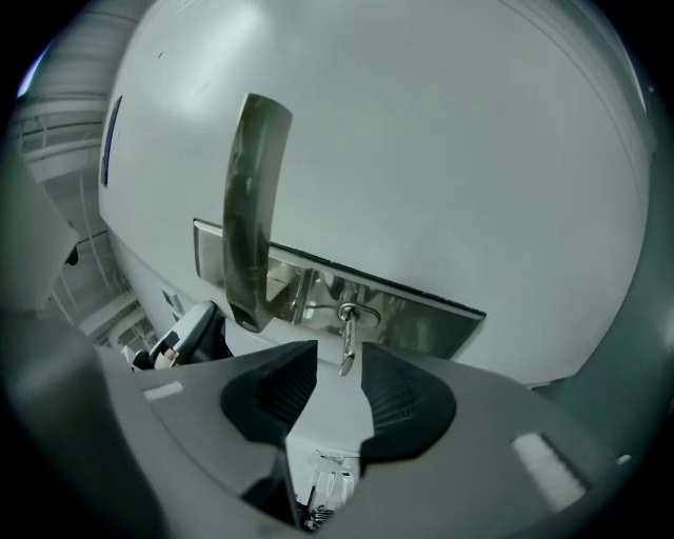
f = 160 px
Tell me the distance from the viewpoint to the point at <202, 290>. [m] 0.174 m.
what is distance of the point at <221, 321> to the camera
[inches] 7.5 in.
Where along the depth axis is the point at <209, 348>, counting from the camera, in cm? 16.0 cm.
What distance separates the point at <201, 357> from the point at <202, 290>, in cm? 8.7 cm.
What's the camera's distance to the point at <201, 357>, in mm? 144 mm.
